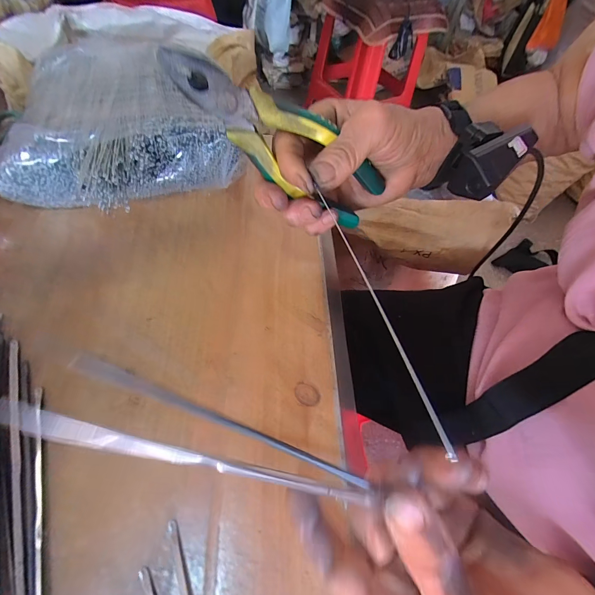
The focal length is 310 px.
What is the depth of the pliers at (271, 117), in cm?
19.2
